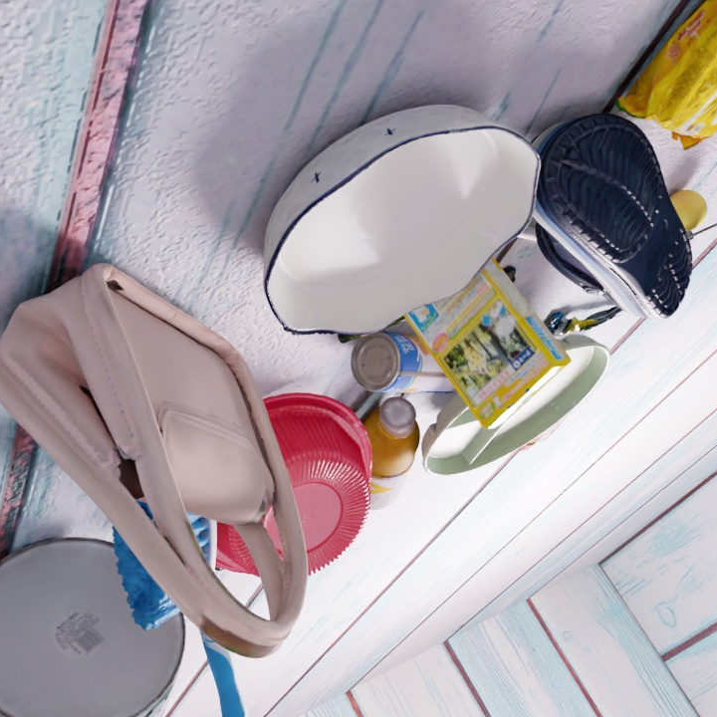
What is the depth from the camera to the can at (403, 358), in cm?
84.4
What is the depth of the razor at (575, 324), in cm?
105.3
